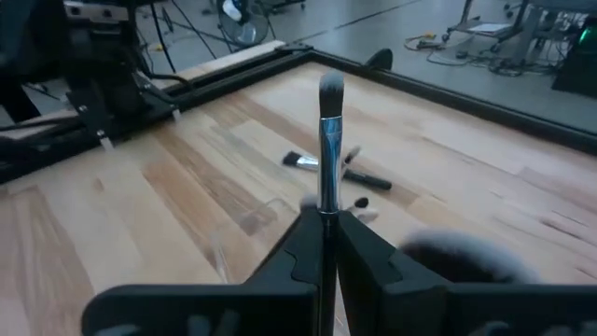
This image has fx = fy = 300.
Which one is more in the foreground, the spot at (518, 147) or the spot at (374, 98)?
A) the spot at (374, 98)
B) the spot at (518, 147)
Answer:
B
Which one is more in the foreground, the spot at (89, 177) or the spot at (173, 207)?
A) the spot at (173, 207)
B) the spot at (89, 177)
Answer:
A
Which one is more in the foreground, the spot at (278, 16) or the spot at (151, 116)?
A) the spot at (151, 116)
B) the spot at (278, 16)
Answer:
A
